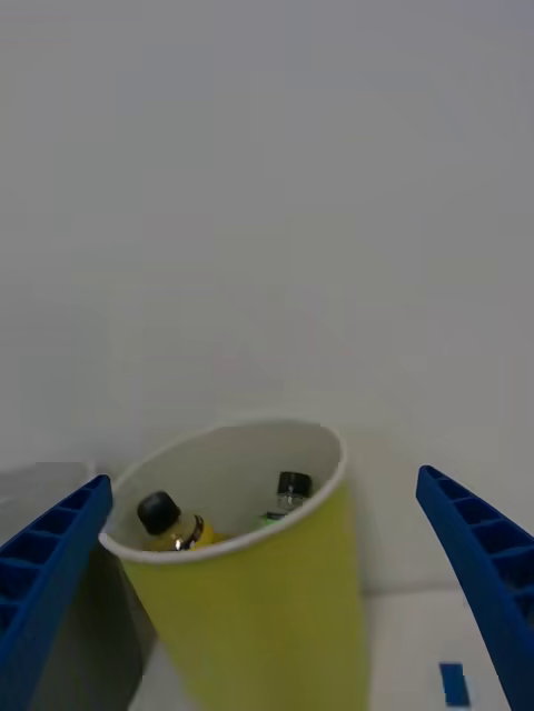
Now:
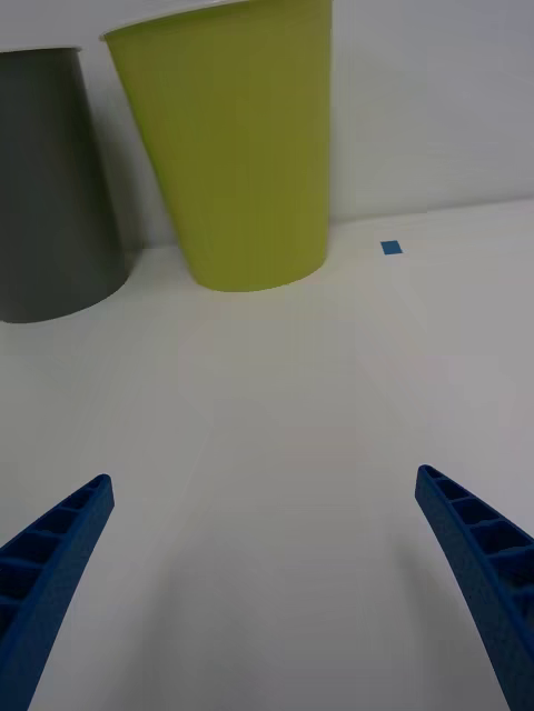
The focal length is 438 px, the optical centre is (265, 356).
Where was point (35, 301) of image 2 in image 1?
out of view
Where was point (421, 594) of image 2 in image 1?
out of view
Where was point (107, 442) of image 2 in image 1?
out of view
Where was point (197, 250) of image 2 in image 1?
out of view
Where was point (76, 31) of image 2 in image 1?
[101, 440]
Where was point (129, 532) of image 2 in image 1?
out of view
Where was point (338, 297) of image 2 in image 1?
out of view
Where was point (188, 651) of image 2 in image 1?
out of view
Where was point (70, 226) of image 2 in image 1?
[64, 688]
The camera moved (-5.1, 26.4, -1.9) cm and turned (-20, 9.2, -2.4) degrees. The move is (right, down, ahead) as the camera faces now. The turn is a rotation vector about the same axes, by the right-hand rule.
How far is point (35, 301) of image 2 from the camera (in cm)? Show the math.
Match in image 1: out of view, so can't triangulate
Depth ≈ 44.4 cm
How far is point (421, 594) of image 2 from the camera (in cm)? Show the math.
Match in image 1: out of view, so can't triangulate
Depth ≈ 18.3 cm
